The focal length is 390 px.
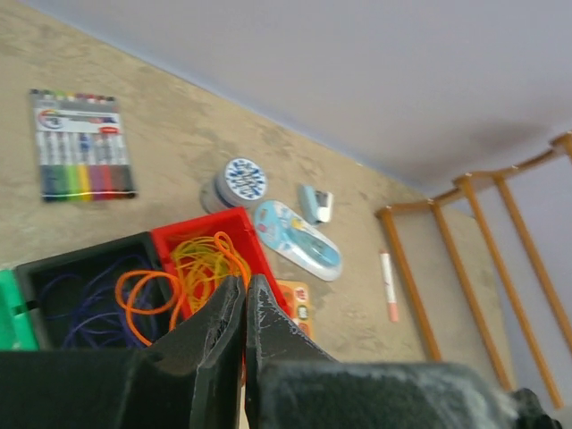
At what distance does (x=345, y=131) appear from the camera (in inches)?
26.89

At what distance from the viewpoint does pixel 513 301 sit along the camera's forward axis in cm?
58.6

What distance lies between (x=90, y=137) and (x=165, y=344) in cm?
44.0

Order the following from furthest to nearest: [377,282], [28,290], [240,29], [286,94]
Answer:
[377,282], [286,94], [240,29], [28,290]

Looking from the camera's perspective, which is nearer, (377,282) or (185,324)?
(185,324)

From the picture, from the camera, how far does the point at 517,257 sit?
72.3 centimetres

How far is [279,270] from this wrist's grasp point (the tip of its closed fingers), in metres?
0.407

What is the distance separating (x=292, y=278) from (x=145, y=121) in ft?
0.984

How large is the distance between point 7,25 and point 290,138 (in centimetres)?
42.1

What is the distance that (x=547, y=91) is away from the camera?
57.7 cm

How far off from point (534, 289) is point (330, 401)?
2.615 feet

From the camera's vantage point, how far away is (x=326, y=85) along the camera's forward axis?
0.592 metres

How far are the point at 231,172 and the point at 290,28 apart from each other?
20.8 centimetres

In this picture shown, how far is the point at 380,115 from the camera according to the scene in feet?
2.103

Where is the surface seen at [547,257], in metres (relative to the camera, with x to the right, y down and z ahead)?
(0.559, 0.093, 0.842)

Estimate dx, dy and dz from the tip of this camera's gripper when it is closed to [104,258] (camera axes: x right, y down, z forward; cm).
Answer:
(-16.2, 1.7, 21.6)

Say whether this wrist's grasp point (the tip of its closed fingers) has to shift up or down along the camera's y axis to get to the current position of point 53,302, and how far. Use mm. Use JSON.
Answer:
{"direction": "down", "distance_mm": 62}

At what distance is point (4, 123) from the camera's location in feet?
1.338

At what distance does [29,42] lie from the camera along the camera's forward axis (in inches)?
18.03

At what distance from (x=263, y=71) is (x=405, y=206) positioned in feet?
1.170

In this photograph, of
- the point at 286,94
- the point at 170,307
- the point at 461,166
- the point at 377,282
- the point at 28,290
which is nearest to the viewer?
the point at 28,290

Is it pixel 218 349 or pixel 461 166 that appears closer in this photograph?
pixel 218 349

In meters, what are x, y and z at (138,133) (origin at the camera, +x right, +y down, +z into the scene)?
(-0.195, -0.107, 0.500)

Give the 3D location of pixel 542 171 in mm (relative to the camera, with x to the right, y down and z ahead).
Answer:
(502, -85, 774)

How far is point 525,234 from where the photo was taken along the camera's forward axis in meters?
0.683

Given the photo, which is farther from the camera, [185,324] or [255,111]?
[255,111]

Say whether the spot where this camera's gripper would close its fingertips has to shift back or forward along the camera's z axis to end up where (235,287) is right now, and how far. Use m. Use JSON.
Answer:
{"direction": "back", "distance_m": 0.025}
